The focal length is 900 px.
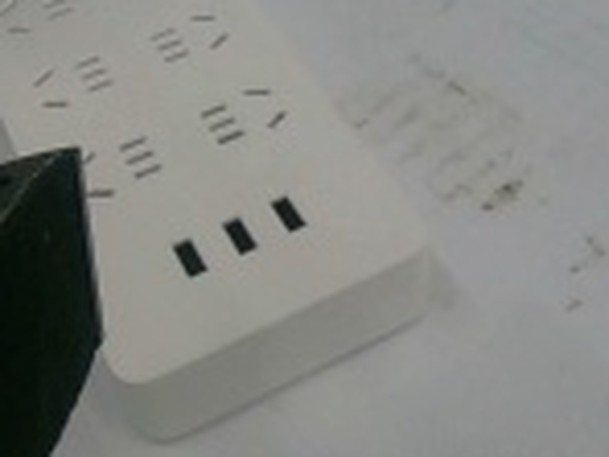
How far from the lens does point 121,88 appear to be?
27.2 centimetres

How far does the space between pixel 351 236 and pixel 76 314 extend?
0.120 metres

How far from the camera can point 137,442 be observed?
8.99 inches

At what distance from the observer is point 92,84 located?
0.275 m

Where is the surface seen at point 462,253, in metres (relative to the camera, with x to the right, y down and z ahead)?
(0.046, 0.007, 0.256)

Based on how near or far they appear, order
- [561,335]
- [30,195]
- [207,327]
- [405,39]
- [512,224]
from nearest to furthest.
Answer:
1. [30,195]
2. [207,327]
3. [561,335]
4. [512,224]
5. [405,39]

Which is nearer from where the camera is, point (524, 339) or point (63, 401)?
point (63, 401)

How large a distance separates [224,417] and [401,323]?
0.053 m

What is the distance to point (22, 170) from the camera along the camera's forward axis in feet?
0.339

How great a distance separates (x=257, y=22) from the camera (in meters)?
0.287

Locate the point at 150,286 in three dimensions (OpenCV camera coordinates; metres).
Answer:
(-0.038, 0.014, 0.223)

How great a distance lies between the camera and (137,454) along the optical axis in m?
0.226

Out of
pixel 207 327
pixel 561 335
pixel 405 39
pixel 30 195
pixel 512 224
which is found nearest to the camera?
pixel 30 195

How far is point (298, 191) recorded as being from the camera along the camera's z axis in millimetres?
238

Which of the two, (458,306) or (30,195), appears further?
(458,306)

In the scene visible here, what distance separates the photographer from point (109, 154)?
255 mm

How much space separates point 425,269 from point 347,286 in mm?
24

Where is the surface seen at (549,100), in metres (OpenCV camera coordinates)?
(0.081, -0.042, 0.294)

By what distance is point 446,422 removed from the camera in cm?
22.3

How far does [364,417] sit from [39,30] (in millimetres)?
166

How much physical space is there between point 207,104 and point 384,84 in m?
0.071

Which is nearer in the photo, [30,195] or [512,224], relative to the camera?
[30,195]

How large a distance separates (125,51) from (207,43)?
0.026 meters
